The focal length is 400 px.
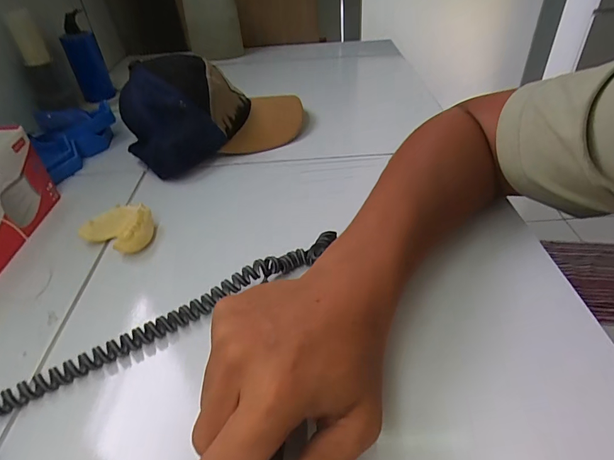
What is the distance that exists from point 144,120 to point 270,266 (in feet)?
0.855

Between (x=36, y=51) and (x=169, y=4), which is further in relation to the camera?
(x=169, y=4)

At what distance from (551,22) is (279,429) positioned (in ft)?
7.573

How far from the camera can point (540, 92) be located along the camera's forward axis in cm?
31.9

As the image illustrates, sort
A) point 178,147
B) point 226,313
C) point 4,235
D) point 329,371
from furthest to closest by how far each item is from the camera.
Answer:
1. point 178,147
2. point 4,235
3. point 226,313
4. point 329,371

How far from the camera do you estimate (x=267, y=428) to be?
0.576ft

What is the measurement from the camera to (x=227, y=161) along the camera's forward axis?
49.3 cm

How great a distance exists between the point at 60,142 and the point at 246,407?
0.467 m

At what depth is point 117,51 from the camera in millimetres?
906

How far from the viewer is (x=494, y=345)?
319mm

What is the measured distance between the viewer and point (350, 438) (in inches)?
7.65

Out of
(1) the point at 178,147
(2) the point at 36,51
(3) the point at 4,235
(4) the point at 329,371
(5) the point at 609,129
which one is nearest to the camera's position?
(4) the point at 329,371

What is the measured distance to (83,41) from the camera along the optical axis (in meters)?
0.620

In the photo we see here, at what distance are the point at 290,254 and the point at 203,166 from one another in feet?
0.694

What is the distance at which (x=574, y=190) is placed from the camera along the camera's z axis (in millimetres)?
309

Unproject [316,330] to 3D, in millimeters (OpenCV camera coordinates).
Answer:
(5, 52, 206)

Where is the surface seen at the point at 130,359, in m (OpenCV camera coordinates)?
(-0.130, 0.095, 0.292)

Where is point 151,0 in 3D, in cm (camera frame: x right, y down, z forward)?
(-33.0, -48.9, 84.0)

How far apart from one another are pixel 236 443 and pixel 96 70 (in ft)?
2.186

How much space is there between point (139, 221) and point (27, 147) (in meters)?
0.150

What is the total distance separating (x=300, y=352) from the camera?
19.4 centimetres

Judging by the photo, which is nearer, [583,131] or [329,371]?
[329,371]

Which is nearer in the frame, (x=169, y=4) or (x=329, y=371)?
(x=329, y=371)
